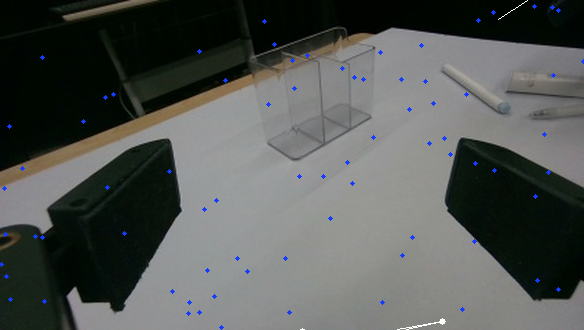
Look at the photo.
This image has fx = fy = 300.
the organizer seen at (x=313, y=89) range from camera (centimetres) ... 29.4
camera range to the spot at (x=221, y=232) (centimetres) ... 25.3
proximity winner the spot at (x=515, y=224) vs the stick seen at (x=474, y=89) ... spot at (x=515, y=224)
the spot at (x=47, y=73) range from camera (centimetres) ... 143.9
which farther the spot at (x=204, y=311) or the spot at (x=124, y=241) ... spot at (x=204, y=311)
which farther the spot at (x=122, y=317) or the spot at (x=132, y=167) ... spot at (x=122, y=317)
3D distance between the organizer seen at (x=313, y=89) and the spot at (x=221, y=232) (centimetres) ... 16.0
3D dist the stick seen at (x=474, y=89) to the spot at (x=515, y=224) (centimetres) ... 37.1
